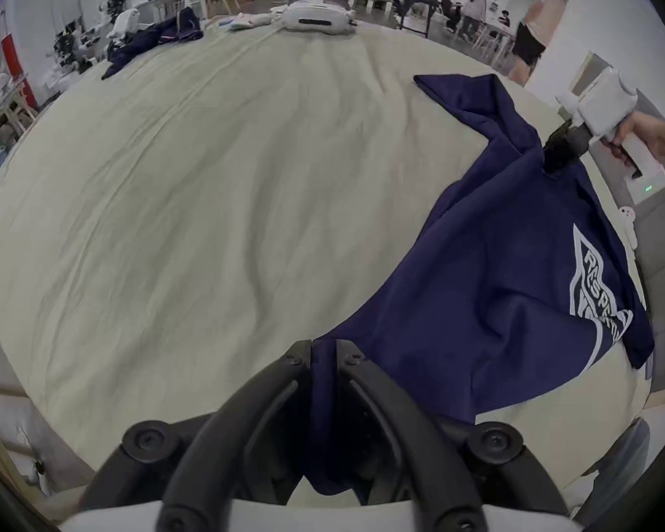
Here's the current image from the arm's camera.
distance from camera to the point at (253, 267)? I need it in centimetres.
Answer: approx. 14.5 cm
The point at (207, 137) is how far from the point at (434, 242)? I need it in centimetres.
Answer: approx. 22.1 cm
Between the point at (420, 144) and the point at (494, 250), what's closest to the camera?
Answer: the point at (494, 250)
